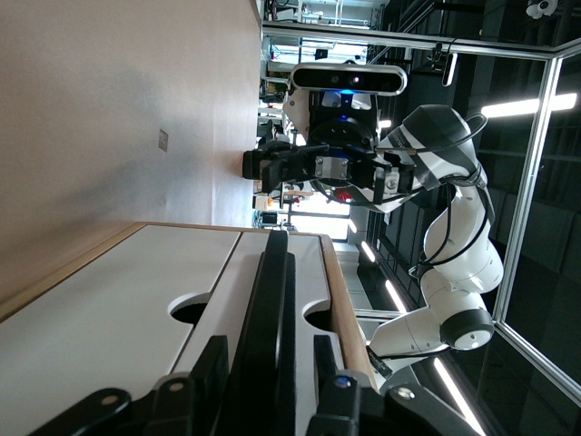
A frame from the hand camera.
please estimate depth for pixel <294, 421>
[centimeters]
13.5 centimeters
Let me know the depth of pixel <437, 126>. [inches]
18.9 inches
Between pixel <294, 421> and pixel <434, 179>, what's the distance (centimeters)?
43.3 centimeters
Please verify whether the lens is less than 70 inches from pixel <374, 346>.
yes
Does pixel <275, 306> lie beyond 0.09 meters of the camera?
yes
